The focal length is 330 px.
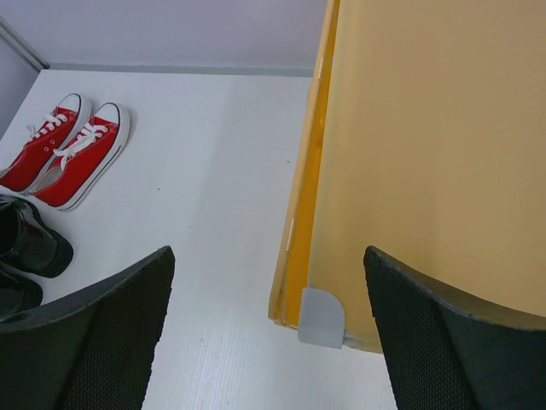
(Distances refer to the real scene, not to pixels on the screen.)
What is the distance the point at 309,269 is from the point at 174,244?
0.461 metres

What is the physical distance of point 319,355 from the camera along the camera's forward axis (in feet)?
1.593

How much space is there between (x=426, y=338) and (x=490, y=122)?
0.526 ft

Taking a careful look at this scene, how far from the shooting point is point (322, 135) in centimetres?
22.0

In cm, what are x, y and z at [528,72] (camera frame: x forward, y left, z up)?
(20.1, -15.7, 8.2)

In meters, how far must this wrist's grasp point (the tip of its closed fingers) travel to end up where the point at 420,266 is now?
0.081

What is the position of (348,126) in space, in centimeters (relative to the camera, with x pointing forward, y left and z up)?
(20.7, -4.8, 4.9)

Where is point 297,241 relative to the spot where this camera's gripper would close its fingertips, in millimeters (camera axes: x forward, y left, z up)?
(48, -17, 0)

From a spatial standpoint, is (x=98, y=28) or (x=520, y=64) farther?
(x=98, y=28)

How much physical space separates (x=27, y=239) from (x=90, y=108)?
13.34 inches

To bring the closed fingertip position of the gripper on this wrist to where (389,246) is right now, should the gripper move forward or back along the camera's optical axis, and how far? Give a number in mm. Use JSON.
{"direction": "forward", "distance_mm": 26}

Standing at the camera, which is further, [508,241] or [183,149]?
[183,149]

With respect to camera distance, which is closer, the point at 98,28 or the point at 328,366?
the point at 328,366

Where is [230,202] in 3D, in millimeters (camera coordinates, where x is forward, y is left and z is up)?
(609, 74, 7)

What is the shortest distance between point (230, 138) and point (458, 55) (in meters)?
0.495

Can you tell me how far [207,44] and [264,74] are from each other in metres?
0.134

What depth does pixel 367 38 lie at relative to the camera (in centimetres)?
23.4

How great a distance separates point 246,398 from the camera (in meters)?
0.479

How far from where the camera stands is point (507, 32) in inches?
8.48

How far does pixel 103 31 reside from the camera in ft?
2.372

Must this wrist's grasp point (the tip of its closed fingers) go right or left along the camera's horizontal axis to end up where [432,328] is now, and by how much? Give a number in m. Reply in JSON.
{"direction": "right", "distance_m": 0.043}

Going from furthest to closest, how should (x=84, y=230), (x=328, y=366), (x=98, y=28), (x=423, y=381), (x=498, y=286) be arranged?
(x=98, y=28), (x=84, y=230), (x=328, y=366), (x=498, y=286), (x=423, y=381)

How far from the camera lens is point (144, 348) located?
112 millimetres

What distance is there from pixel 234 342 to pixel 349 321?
0.393m

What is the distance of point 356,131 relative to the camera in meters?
0.205

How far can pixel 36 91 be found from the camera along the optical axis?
0.823 m

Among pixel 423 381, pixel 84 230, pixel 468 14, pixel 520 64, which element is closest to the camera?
pixel 423 381
